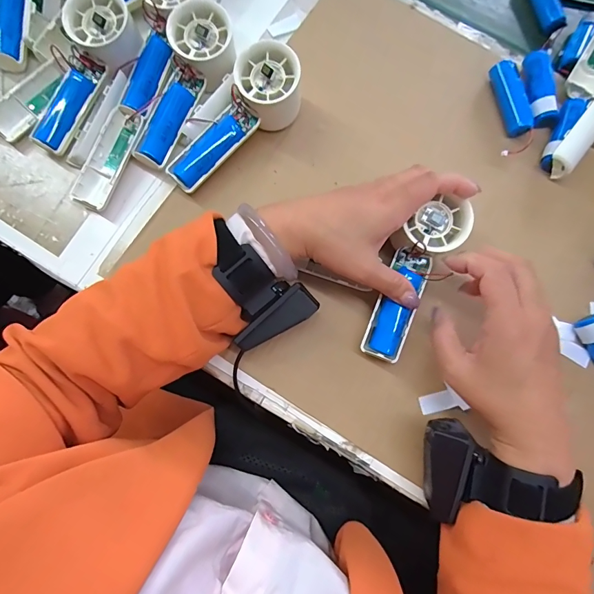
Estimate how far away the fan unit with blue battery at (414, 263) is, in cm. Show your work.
Edge pixels: (453, 196), (363, 352)
Physical span ~ 15.1 cm
Span in the image = sqrt((453 - 363)**2 + (352 - 196)**2) = 180 px
Focal length ~ 380 px
Depth = focal length * physical span / span in the image = 380 * 15.1 / 180 = 31.9 cm
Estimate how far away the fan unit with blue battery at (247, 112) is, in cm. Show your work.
Edge pixels: (284, 44), (188, 194)
Physical span ~ 16.3 cm
Span in the image = sqrt((284 - 188)**2 + (194 - 44)**2) = 178 px
Depth = focal length * physical span / span in the image = 380 * 16.3 / 178 = 34.8 cm
